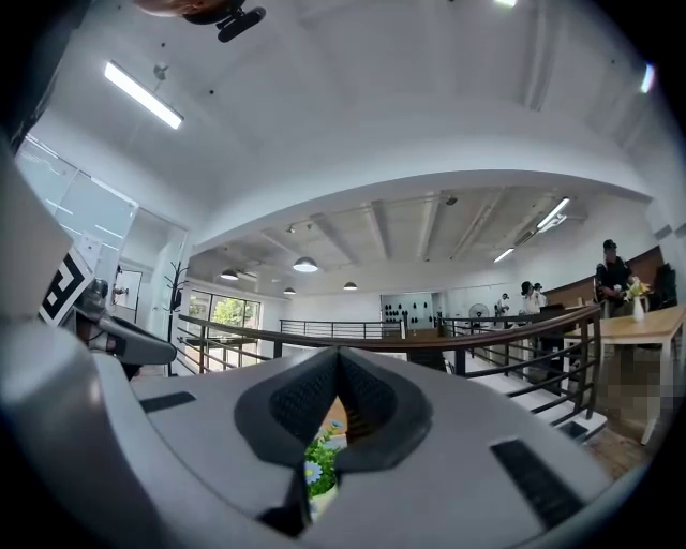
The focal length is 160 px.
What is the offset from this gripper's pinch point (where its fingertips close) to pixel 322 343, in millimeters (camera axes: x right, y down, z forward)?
(-136, 462, 979)

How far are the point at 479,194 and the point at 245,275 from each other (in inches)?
289.03

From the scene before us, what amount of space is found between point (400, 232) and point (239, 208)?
14.833 feet

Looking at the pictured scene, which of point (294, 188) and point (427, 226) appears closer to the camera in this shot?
point (294, 188)

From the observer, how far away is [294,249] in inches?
227.93

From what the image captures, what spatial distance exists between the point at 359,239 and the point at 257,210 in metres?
4.12

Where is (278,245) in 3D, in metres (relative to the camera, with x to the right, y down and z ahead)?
(-2.138, -0.862, 5.169)

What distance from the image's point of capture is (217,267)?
509.6 cm

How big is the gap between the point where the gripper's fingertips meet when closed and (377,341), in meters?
1.02

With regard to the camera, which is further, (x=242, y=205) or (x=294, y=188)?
(x=242, y=205)

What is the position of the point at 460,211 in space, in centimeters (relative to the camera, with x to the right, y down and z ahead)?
(310.9, -155.9, 359.5)

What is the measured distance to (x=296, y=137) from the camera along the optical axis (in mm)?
2042

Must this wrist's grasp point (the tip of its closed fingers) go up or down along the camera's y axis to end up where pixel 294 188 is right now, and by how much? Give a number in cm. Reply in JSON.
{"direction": "up", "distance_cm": 95.2}

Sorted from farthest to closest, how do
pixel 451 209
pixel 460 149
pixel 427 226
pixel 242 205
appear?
pixel 427 226 → pixel 451 209 → pixel 242 205 → pixel 460 149

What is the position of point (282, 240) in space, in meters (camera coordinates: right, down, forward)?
(-1.986, -1.000, 5.158)

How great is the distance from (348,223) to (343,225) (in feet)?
0.65

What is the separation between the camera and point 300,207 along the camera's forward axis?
1566mm

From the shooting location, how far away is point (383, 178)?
124.1 cm

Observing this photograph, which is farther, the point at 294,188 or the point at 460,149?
the point at 294,188

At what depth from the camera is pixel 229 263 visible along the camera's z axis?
18.289 feet

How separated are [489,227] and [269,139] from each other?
6006mm

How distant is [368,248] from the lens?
608.0cm

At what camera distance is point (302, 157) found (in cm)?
177.3

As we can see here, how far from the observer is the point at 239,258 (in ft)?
20.12

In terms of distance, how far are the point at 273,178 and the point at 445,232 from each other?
494.9cm

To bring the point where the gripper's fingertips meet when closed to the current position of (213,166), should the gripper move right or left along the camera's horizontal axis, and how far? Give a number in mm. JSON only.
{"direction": "left", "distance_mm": 2425}

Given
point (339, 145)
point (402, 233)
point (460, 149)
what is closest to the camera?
point (460, 149)
